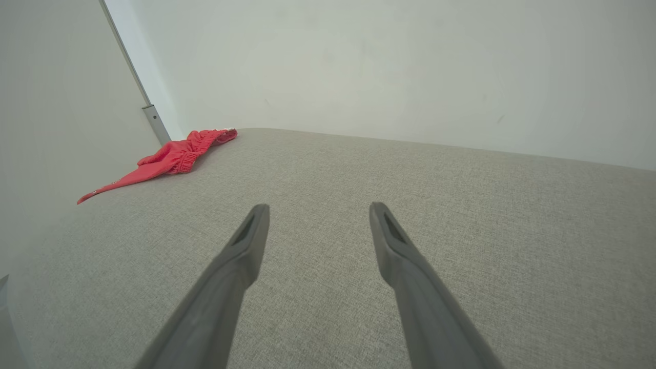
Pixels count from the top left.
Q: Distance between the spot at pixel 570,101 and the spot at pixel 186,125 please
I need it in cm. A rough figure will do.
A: 116cm or so.
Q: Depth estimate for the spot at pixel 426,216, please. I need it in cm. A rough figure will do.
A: I'd estimate 22cm.
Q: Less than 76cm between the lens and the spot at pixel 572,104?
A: yep
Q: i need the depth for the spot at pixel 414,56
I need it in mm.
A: The spot at pixel 414,56 sits about 470mm away.
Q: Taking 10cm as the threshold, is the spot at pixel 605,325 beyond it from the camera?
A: yep
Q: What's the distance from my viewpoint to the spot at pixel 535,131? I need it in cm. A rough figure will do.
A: About 43cm from the camera.
